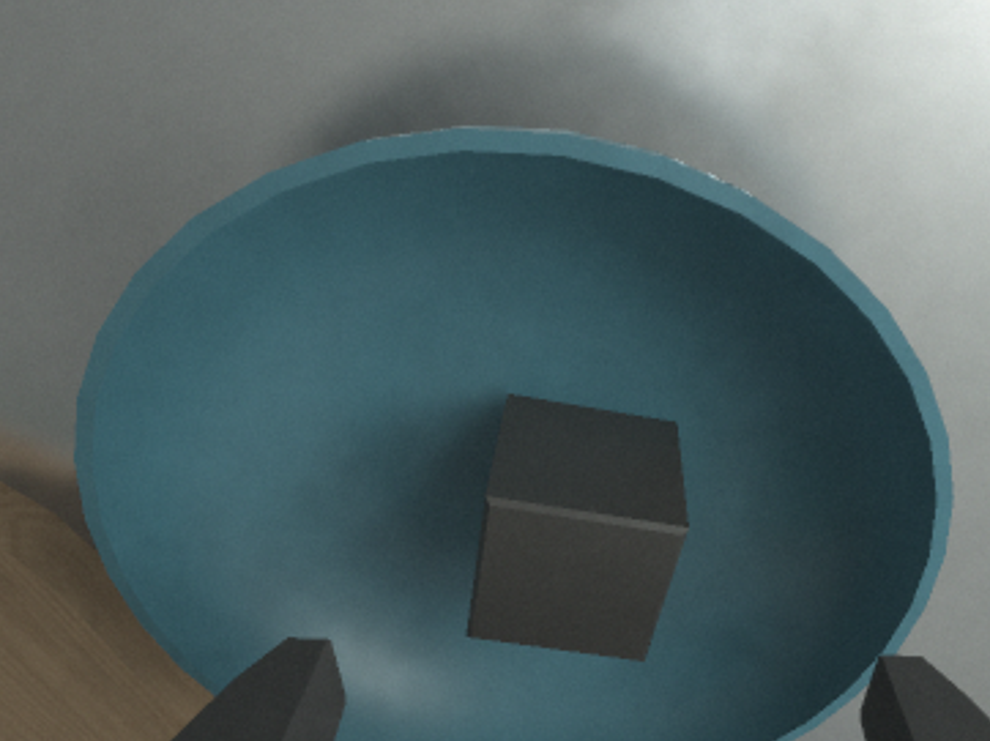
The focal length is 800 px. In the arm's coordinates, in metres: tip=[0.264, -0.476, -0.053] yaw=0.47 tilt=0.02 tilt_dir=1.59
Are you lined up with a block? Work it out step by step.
Block: pixel (578, 529)
Where the gripper would land: (605, 555)
Offset right in the image ≈ -0.005 m
Offset up in the image ≈ 0.007 m
Image right, in the arm's axes = (cos(yaw), sin(yaw)) = (cos(0.47), sin(0.47)) = (0.892, 0.453)
Image up, in the arm's axes = (-sin(yaw), cos(yaw)) = (-0.453, 0.892)
Move = offset right × image right + offset up × image up = -0.005 × (0.892, 0.453) + 0.007 × (-0.453, 0.892) = (-0.008, 0.004) m
New position = tip + move = (0.264, -0.476) + (-0.008, 0.004) = (0.256, -0.472) m
Distance to move = √((-0.008)² + 0.004²) = 0.009 m
Lined up (within 0.02 m)? 0.009 < 0.02, so yes
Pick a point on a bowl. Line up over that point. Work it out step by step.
Bowl: pixel (373, 416)
Where the gripper would land: (605, 555)
Offset right in the image ≈ -0.055 m
Offset up in the image ≈ 0.005 m
Image right, in the arm's axes = (cos(yaw), sin(yaw)) = (cos(0.47), sin(0.47)) = (0.892, 0.453)
Image up, in the arm's axes = (-sin(yaw), cos(yaw)) = (-0.453, 0.892)
Move = offset right × image right + offset up × image up = -0.055 × (0.892, 0.453) + 0.005 × (-0.453, 0.892) = (-0.051, -0.020) m
New position = tip + move = (0.264, -0.476) + (-0.051, -0.020) = (0.213, -0.496) m
Distance to move = √((-0.051)² + (-0.020)²) = 0.055 m
Lined up before moving (within 0.02 m)? 0.055 ≥ 0.02, so no
